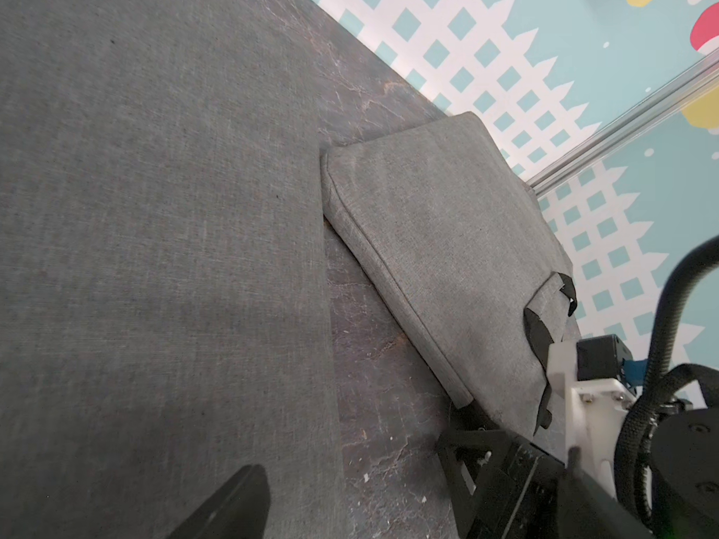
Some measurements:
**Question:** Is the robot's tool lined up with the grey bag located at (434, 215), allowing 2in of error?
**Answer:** Yes

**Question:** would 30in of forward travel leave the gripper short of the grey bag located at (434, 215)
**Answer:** No

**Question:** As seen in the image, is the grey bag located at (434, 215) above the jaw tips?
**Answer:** Yes

